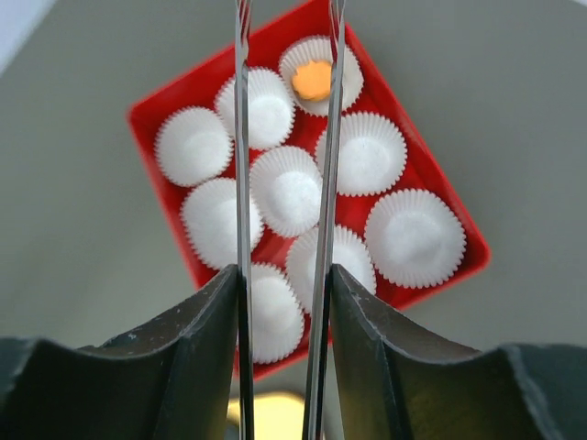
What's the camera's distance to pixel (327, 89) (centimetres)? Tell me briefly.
In camera coordinates, pixel (327, 89) has a depth of 31.8 cm.

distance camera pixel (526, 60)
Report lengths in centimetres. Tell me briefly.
The image puts pixel (526, 60) at a depth of 30.8 cm.

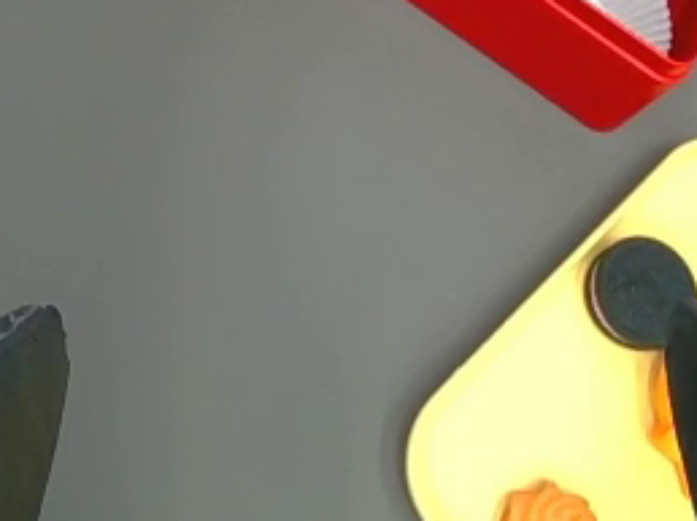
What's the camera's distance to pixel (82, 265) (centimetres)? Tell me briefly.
In camera coordinates, pixel (82, 265) has a depth of 38.0 cm.

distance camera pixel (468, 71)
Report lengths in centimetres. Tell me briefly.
The image puts pixel (468, 71) at a depth of 44.3 cm.

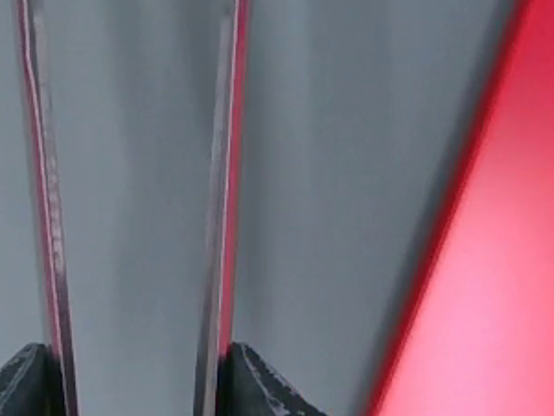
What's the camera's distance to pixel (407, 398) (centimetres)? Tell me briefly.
In camera coordinates, pixel (407, 398) has a depth of 19.0 cm.

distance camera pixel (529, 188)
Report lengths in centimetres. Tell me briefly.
The image puts pixel (529, 188) at a depth of 18.4 cm.

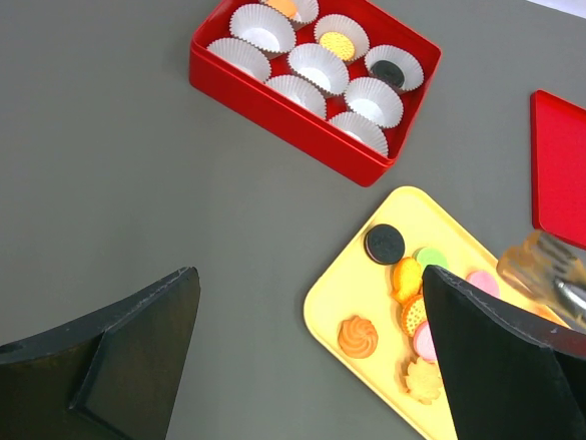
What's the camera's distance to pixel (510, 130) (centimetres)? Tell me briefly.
In camera coordinates, pixel (510, 130) has a depth of 56.1 cm.

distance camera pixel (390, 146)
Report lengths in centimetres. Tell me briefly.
The image puts pixel (390, 146) at a depth of 45.8 cm.

